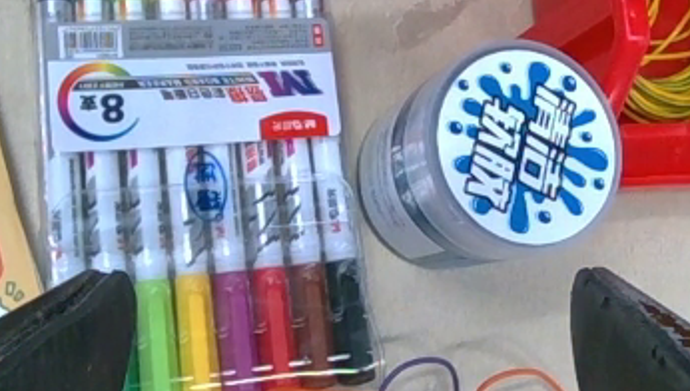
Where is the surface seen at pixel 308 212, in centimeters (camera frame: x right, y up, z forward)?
(-1.2, -0.5, 28.7)

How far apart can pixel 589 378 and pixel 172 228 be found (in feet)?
0.555

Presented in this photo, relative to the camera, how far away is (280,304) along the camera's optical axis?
280 mm

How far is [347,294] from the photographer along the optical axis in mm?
286

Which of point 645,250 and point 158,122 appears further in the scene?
point 645,250

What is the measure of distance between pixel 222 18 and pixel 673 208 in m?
0.192

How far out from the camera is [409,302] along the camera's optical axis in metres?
0.305

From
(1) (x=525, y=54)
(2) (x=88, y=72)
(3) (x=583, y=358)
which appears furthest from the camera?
(2) (x=88, y=72)

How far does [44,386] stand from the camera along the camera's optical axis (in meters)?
0.113

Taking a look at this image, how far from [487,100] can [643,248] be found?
12.5cm

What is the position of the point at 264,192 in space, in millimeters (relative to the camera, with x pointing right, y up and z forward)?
(-26, 1, 284)

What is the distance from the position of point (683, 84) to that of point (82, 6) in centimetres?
22.5

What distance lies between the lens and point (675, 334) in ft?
0.350

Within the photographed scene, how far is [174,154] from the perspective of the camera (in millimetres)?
277

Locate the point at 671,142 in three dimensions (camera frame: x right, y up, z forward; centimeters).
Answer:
(11.4, 1.8, 29.2)

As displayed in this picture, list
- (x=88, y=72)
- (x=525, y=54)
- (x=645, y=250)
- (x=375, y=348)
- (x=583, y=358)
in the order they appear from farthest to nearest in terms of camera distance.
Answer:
(x=645, y=250) > (x=375, y=348) > (x=88, y=72) > (x=525, y=54) > (x=583, y=358)

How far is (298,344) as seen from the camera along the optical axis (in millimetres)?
281

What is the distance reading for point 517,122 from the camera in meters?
0.248

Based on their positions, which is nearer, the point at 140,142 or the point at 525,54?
the point at 525,54

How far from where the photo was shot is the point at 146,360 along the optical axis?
0.878 feet

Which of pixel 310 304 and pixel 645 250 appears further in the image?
pixel 645 250

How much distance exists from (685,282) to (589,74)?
0.111 metres
